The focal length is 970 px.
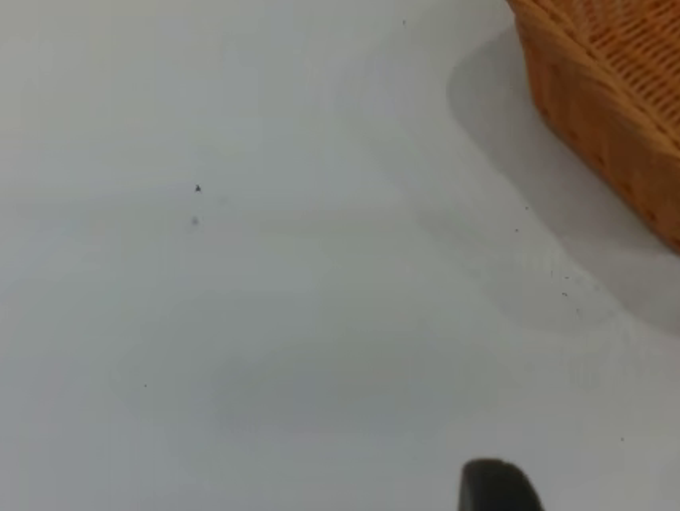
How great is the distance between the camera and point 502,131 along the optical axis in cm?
53.3

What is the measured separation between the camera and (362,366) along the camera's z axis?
46.1cm

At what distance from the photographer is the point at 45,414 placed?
445mm

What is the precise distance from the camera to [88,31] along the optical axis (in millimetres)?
562

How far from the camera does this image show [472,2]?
57.9cm

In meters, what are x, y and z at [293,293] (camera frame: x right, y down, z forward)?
(-0.023, 0.019, 0.480)

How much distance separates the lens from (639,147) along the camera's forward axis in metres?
0.429

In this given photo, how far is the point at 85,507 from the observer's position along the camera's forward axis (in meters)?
0.424

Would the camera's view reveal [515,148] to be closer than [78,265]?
No

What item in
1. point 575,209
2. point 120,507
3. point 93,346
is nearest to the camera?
point 120,507

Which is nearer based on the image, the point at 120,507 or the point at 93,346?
the point at 120,507

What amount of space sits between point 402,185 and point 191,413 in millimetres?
163

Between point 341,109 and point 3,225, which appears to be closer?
point 3,225

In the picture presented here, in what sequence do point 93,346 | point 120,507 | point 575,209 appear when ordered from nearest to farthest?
point 120,507, point 93,346, point 575,209

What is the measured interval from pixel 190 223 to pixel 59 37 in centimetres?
14.8

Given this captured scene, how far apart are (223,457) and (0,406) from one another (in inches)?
4.23

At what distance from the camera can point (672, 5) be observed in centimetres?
56.3

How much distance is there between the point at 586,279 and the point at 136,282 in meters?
0.223

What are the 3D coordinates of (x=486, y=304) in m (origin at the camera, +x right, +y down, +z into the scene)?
(0.072, 0.024, 0.479)

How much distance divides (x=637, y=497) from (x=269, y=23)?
0.325m

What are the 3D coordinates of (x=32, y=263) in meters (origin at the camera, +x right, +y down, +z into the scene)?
(-0.154, 0.004, 0.485)

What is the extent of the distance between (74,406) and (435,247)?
19.3cm

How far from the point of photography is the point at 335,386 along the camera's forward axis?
456mm
